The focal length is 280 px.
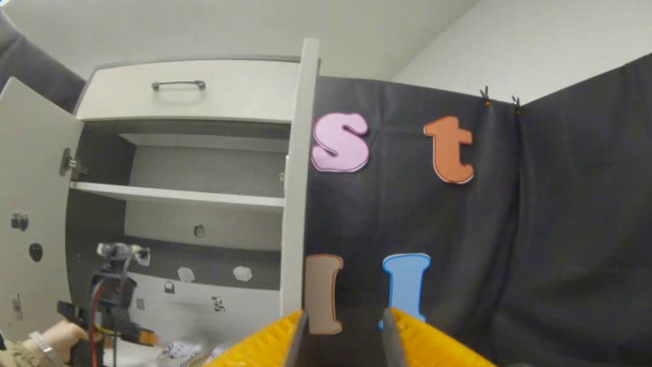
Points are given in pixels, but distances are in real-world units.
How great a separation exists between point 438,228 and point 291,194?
71.0cm

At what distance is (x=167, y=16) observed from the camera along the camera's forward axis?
140.1cm

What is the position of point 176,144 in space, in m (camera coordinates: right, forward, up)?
(-0.403, 0.668, 0.121)

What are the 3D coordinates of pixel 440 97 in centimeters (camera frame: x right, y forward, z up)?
(42.0, 92.6, 36.9)

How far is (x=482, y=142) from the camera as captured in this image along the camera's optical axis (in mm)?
862

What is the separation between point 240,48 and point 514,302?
2.501 m

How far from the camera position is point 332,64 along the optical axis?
2.268 metres

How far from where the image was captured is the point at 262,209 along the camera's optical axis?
57.4 cm

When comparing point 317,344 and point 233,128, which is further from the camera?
point 317,344

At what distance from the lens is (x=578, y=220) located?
0.563 m

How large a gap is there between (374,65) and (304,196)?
96.39 inches

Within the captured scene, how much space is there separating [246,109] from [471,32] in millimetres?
1744

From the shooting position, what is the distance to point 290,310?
0.598 ft

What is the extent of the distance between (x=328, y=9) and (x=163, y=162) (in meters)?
1.622

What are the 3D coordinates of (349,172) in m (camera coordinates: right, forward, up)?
(0.071, 0.827, 0.037)

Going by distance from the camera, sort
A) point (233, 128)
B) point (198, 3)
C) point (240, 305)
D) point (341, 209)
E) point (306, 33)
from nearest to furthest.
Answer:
point (233, 128) < point (240, 305) < point (341, 209) < point (198, 3) < point (306, 33)

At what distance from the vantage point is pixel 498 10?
114.7cm

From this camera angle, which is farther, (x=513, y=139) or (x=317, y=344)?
(x=513, y=139)

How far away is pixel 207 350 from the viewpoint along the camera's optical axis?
1.849 ft

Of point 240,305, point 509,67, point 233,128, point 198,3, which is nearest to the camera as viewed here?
point 233,128

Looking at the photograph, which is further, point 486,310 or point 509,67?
point 509,67

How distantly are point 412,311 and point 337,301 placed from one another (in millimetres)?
236

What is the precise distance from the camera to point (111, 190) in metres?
0.417
